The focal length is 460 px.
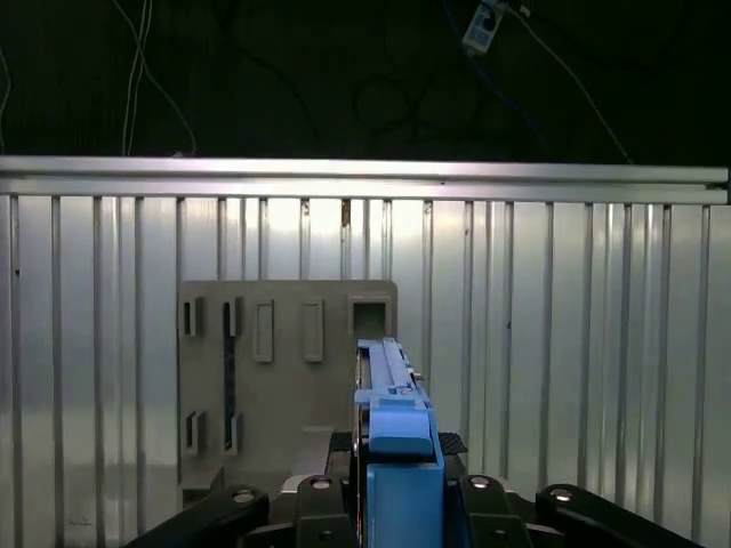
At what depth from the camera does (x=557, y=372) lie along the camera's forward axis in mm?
448

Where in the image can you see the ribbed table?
(571, 344)

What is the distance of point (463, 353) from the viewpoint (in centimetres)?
44.7

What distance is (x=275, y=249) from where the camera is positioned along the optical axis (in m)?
0.438

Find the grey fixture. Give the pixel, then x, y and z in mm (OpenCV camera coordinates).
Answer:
(287, 389), at (-72, 106, 433)

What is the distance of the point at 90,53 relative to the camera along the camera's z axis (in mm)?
1220

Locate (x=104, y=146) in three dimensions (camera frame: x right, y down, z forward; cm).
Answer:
(-70.4, -36.1, 122.4)

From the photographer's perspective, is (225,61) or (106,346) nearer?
(106,346)

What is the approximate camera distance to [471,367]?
1.463ft

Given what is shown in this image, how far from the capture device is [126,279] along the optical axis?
0.434 metres

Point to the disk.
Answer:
[388,365]

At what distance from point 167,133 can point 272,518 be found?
131.2 cm

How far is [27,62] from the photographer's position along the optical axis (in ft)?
3.991

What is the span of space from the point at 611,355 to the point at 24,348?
0.575m

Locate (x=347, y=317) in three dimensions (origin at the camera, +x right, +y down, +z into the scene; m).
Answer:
(-0.014, 0.037, 0.431)

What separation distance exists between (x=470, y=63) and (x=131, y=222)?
1.104 metres

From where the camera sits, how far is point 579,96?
4.135 ft

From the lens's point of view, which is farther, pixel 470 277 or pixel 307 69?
pixel 307 69

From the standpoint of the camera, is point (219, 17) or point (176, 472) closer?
point (176, 472)

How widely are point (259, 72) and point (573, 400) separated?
1.151 m
